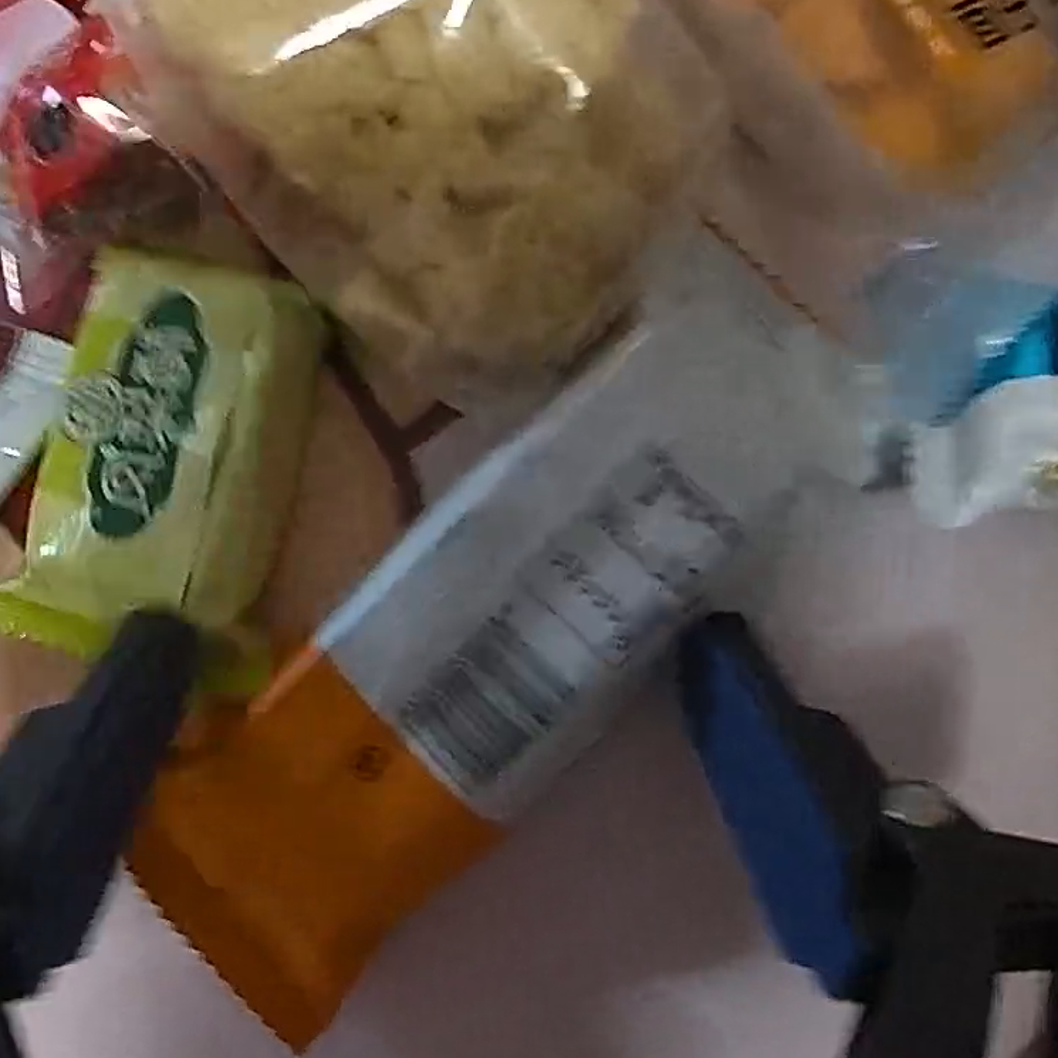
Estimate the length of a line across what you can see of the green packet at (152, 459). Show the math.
Real size ≈ 3.8 cm
Edge pixels: (54, 427), (290, 505)
Size in pixels = √((290 − 54)² + (505 − 427)²) = 249 px
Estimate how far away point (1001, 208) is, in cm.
10.2
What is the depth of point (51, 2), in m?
0.178
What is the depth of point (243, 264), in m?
0.128
